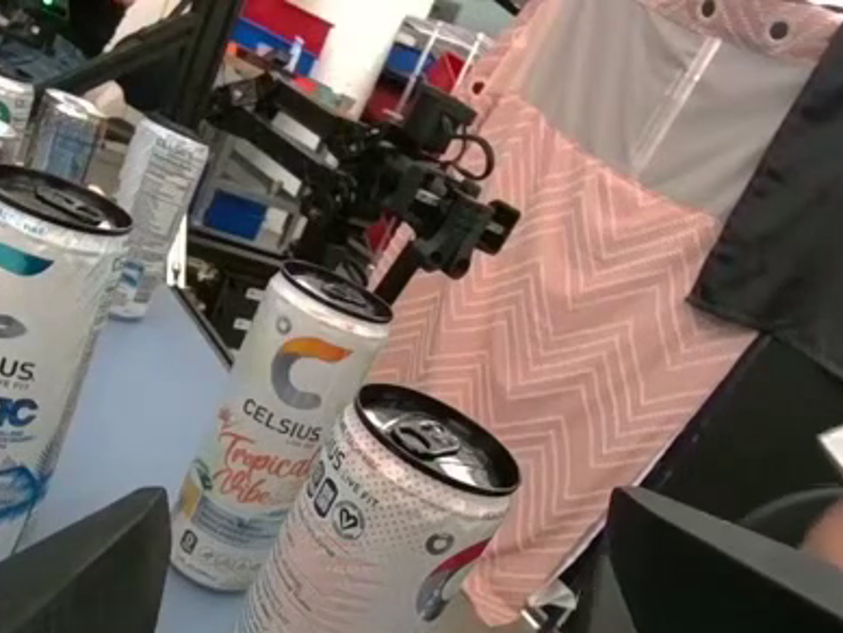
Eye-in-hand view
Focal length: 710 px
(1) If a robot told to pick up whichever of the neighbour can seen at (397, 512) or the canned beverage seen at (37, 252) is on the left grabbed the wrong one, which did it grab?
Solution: the neighbour can
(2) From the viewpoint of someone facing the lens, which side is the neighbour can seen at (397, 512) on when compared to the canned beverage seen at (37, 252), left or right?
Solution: left
